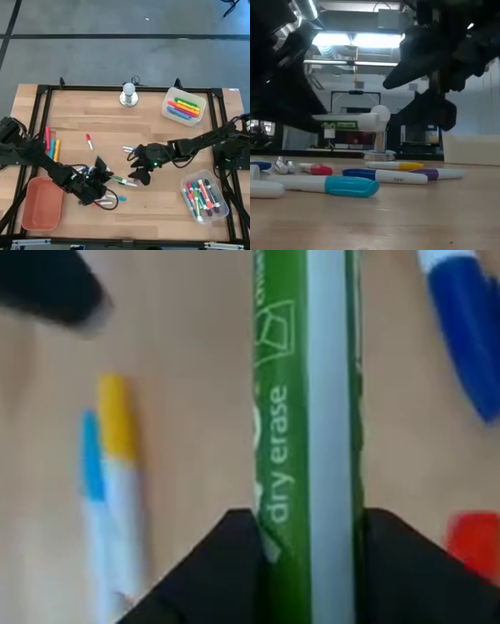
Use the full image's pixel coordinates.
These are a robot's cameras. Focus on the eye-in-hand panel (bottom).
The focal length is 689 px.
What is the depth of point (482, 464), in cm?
15.2
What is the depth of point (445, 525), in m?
0.157
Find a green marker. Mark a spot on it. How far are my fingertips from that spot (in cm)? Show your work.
Where the fingertips would meet: at (313, 543), depth ≈ 11.0 cm
Green marker: at (304, 417), depth ≈ 9.9 cm
Ahead = object depth − fingertip depth = 9.9 − 11.0 = -1.1 cm
Right of the fingertips ≈ -0.2 cm
Down from the fingertips ≈ -2.0 cm
Distance = √(ahead² + right² + down²) = √((-1.1)² + (-0.2)² + (-2.0)²) = 2.3 cm
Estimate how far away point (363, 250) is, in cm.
18.9
